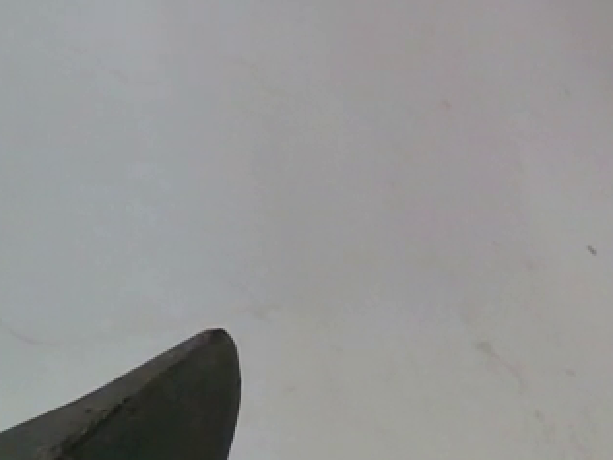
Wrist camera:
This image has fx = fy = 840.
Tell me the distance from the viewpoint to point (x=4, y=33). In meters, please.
0.561m
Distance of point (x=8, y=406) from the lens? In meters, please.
0.447m
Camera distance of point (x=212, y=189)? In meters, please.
0.528m
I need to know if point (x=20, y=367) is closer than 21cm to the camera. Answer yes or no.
no
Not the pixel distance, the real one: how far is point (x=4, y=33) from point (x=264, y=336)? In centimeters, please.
25.2cm
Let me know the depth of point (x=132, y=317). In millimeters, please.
480mm
